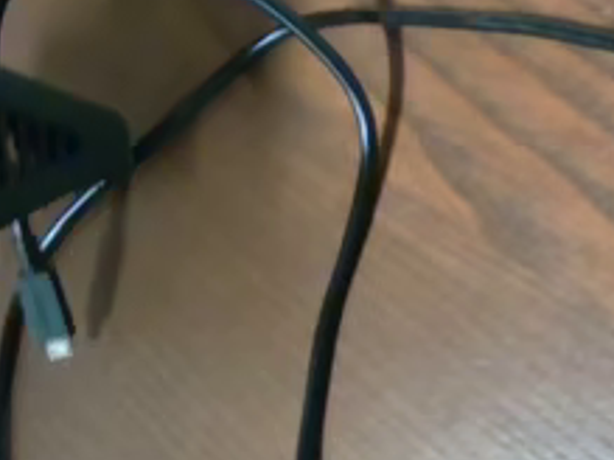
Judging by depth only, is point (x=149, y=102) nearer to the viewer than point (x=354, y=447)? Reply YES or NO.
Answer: NO
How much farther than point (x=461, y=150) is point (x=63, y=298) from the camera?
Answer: 6.6 cm
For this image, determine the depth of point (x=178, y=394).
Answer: 26.1 cm
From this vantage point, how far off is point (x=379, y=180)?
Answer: 23.4 cm
